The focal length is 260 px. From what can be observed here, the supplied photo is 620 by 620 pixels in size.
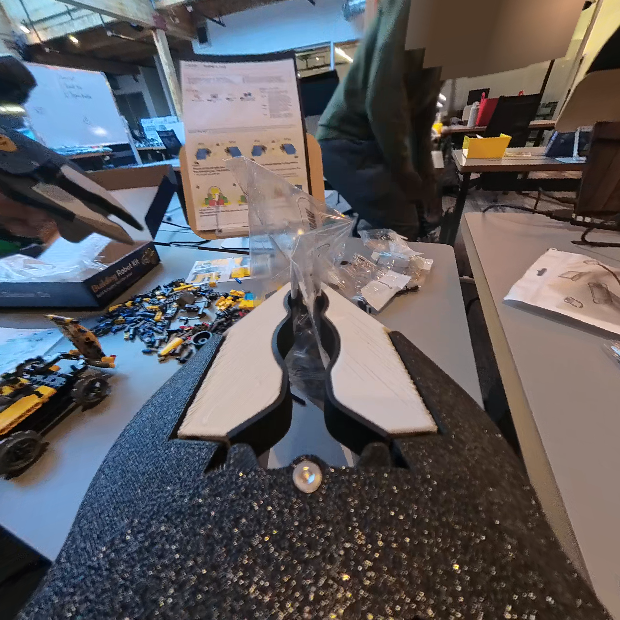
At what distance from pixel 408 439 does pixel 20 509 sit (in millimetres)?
378

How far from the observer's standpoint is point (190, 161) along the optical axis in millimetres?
621

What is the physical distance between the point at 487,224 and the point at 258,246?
573mm

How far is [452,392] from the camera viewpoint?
74 mm

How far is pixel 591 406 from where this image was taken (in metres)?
0.207

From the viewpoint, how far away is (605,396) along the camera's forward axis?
0.703 feet

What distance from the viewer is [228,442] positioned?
6.2 centimetres

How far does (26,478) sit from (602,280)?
2.154 feet

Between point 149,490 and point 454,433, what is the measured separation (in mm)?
69

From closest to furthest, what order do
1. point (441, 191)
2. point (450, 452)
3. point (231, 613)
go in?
point (231, 613) → point (450, 452) → point (441, 191)

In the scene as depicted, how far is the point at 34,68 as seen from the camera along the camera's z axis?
2.225m

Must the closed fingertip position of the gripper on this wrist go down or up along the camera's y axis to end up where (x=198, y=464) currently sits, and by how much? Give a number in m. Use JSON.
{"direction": "down", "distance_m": 0.048}

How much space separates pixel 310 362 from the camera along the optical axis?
149mm

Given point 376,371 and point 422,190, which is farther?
point 422,190

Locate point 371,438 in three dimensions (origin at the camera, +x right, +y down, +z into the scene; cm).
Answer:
(1.5, 3.2, 6.5)

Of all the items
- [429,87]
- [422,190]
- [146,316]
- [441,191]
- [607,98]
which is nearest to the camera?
[146,316]

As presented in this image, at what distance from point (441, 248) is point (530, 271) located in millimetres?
322

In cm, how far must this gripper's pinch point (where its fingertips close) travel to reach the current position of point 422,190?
95.6

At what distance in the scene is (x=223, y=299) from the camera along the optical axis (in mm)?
512

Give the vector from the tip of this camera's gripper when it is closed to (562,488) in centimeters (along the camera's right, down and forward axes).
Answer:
(16.0, 12.7, 1.2)

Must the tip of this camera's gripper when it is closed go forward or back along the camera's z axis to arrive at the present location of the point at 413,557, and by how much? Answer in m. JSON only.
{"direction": "back", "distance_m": 0.111}

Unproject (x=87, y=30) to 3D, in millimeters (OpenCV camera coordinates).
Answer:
(-4273, -5372, 4999)

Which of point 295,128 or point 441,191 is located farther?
point 441,191

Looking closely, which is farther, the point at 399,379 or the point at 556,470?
the point at 556,470

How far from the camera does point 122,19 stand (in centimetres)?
472.8

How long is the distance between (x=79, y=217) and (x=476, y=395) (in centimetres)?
50.8

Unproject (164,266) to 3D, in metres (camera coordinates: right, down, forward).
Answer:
(-0.372, -0.111, 0.666)
